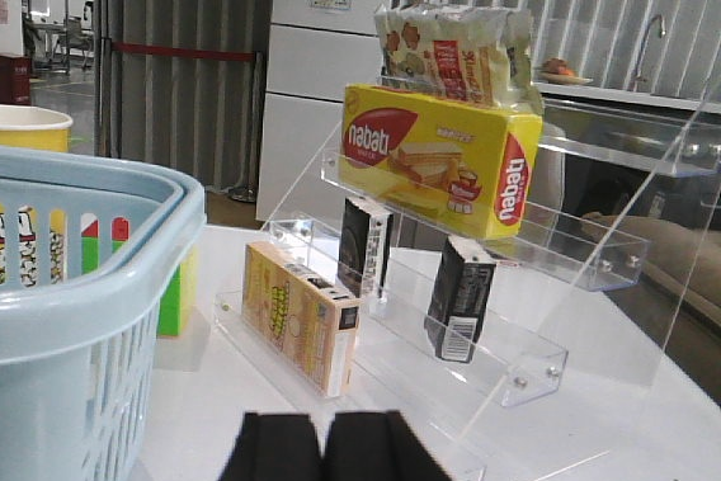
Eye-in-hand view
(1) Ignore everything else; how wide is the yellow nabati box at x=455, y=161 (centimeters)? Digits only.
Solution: 9.2
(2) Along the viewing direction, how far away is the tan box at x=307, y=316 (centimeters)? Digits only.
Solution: 50.4
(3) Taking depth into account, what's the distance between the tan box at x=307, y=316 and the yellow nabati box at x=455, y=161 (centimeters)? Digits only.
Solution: 16.5
